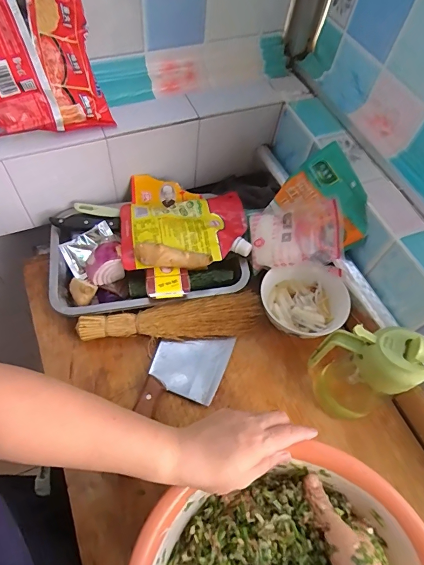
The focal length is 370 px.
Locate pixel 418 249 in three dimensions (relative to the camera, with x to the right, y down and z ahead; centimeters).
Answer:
(25.4, -4.2, 47.5)

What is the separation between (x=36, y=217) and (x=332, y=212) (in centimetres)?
46.4

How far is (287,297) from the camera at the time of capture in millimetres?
576

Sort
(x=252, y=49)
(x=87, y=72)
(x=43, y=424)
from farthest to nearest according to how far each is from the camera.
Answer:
1. (x=252, y=49)
2. (x=87, y=72)
3. (x=43, y=424)

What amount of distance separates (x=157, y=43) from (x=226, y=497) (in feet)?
2.083

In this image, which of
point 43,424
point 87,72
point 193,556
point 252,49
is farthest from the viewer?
point 252,49

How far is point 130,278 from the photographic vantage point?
0.571 metres

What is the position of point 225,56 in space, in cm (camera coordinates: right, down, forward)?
(2.1, -37.8, 61.4)

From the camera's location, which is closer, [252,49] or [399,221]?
[399,221]

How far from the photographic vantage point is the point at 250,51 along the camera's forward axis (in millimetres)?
619

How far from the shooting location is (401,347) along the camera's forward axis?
1.264ft

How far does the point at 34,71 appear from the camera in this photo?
0.464 m

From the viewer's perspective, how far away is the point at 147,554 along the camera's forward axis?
34.5cm

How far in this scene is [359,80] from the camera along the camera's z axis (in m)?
0.567

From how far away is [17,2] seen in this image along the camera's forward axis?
0.439 m

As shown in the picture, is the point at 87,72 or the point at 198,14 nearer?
the point at 87,72

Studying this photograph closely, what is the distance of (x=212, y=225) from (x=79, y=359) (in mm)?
288

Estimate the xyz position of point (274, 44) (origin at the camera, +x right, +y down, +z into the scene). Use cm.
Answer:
(10.4, -40.7, 63.2)

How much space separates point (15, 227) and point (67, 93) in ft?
0.789

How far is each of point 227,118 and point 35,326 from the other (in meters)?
0.444

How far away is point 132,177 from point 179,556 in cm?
52.1

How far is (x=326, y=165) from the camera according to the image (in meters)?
0.544

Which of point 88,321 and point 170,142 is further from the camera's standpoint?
point 170,142
